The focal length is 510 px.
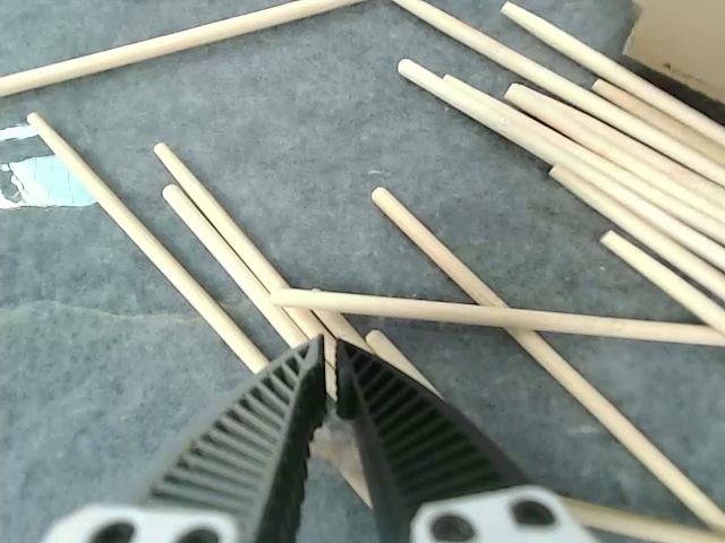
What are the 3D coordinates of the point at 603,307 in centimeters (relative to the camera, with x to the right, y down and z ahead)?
(7.1, 1.0, 15.1)

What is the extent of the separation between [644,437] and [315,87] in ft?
0.471

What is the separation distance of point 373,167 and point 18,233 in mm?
112

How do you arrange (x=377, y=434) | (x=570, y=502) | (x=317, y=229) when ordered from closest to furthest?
(x=377, y=434), (x=570, y=502), (x=317, y=229)

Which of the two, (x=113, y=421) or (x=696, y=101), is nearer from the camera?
(x=113, y=421)

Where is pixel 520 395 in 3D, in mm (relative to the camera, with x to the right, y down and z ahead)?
(45, 35, 144)

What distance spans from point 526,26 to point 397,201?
7.8 centimetres

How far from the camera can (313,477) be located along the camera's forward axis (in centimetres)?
13.8

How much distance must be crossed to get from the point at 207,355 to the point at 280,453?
0.071 m

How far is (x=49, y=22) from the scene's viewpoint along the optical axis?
0.178 m

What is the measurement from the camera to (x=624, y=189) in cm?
15.8

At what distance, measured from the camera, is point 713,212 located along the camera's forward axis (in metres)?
0.156

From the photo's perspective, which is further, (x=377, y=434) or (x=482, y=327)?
(x=482, y=327)

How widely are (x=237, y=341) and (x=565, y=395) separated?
0.308ft

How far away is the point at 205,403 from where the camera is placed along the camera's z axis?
0.475 feet

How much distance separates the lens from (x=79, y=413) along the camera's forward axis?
14.4cm

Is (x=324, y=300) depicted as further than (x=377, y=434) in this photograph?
Yes

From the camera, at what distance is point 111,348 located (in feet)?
0.488

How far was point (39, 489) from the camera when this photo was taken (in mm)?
139

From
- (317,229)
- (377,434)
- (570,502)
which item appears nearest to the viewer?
(377,434)

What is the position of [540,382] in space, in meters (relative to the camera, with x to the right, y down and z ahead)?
(0.051, 0.031, 0.145)

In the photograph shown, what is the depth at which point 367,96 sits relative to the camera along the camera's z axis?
170 millimetres

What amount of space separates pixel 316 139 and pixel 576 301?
9.4 cm
